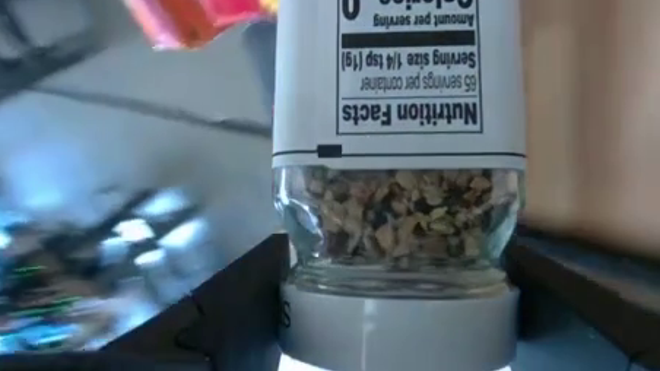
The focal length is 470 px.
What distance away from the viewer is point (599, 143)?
277mm

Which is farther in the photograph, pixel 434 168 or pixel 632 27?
pixel 632 27

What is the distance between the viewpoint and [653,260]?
30.0 centimetres

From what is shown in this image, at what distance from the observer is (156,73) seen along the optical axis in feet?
7.413

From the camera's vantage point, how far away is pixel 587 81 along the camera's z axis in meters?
0.260

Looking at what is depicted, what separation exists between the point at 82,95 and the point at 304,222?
317.2 cm

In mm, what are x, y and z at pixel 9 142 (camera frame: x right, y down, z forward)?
(-2092, -283, 3127)

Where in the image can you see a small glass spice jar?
(396,126)

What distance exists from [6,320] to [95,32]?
5.671 feet

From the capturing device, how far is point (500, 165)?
0.073 meters

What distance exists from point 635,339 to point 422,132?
1.58 inches

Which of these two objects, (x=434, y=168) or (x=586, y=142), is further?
(x=586, y=142)

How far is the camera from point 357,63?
0.238 ft

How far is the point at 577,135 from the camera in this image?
28.3 cm

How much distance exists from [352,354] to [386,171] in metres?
0.028

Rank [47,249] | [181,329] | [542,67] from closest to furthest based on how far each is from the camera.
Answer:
[181,329]
[542,67]
[47,249]

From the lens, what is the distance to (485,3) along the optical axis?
0.237 ft

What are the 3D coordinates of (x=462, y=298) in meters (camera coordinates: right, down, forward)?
(0.020, 0.017, 0.072)
